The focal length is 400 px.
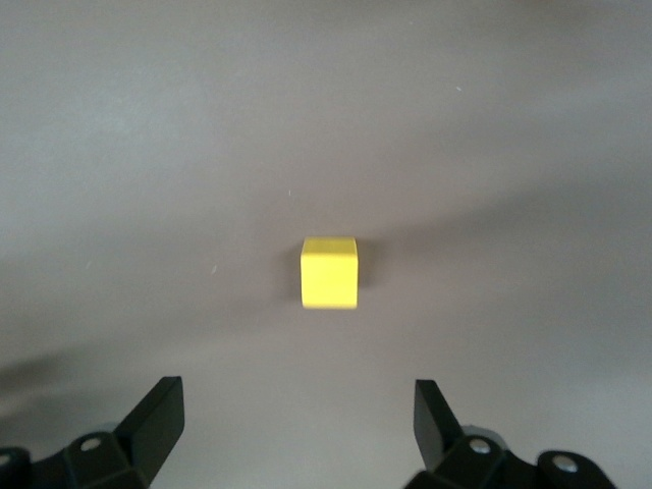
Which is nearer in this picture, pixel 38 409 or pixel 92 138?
pixel 92 138

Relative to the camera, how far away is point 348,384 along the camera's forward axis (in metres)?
0.447

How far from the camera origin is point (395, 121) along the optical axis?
1.147 ft

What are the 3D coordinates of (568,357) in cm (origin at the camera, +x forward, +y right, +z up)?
(42.9, 26.4, -12.2)

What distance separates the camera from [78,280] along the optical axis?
16.10 inches

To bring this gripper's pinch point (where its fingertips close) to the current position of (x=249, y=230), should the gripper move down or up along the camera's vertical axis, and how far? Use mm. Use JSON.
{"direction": "up", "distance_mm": 75}

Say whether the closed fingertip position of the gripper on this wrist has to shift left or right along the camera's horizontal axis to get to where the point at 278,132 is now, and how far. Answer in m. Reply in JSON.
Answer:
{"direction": "left", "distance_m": 0.034}

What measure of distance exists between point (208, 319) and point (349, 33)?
0.310 metres

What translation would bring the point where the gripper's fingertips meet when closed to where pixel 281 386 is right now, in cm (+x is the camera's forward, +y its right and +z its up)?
(28.6, -4.3, -10.1)

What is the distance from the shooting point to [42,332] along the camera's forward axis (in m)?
0.431

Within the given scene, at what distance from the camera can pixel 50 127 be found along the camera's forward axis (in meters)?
0.357

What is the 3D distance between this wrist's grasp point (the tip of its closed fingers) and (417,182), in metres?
0.254

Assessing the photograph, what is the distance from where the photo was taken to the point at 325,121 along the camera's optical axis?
351 millimetres

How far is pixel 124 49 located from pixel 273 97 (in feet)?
0.432

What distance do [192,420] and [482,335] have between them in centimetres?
35.1

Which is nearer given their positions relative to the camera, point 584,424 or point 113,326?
point 113,326

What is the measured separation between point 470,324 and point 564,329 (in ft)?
0.336

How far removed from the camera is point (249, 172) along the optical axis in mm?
367

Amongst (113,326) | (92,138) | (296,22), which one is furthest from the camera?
(113,326)

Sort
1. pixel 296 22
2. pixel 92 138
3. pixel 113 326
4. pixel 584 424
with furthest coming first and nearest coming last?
pixel 584 424
pixel 113 326
pixel 92 138
pixel 296 22

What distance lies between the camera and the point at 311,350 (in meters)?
0.433

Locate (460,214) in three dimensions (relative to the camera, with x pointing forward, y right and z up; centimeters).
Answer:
(37.8, 12.7, 3.0)

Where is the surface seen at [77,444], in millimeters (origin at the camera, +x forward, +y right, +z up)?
(105, -67, -53)

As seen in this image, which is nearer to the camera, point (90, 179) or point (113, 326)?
point (90, 179)

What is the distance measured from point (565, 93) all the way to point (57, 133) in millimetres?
456

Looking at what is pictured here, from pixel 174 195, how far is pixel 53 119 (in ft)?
0.406

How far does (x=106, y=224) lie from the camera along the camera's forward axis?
0.387 metres
